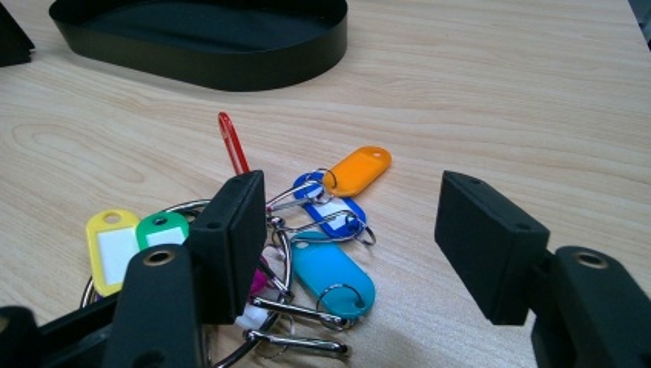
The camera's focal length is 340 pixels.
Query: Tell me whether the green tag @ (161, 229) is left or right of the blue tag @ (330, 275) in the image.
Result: left
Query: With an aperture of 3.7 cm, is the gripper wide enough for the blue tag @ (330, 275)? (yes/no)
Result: yes
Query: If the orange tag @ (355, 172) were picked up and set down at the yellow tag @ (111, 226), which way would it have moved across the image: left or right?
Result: left
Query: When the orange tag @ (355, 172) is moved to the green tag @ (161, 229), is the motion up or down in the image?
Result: down
